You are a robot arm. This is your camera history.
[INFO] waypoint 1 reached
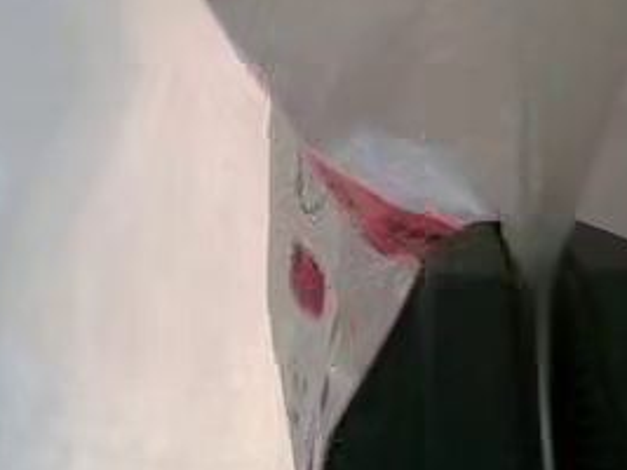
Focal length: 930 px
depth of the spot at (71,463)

Roughly 78.9 centimeters

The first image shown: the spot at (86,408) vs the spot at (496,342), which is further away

The spot at (86,408)

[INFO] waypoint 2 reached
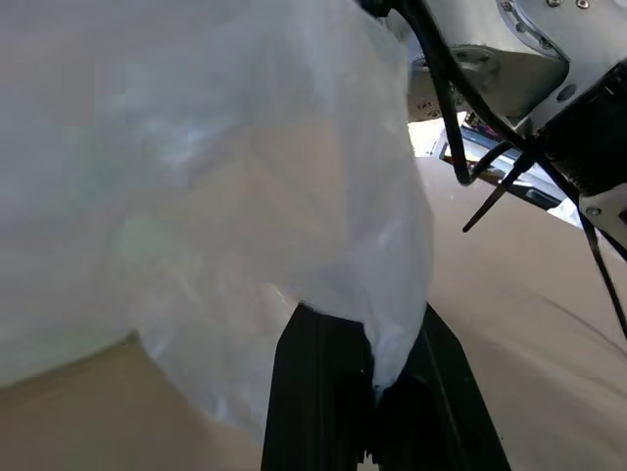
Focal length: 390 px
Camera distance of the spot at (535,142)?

Roughly 17.6 centimeters

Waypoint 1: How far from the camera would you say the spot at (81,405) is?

Roughly 78.5 centimeters

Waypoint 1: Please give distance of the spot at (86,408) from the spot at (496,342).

Roughly 75.0 centimeters

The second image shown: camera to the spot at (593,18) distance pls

Roughly 15.8 centimeters

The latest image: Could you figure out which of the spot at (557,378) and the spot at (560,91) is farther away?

The spot at (557,378)

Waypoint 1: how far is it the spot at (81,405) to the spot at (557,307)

Roughly 74.8 centimeters

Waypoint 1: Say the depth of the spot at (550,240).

Roughly 8.6 centimeters

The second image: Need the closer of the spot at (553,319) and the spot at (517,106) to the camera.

The spot at (517,106)

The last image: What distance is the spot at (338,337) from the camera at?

Roughly 6.5 centimeters

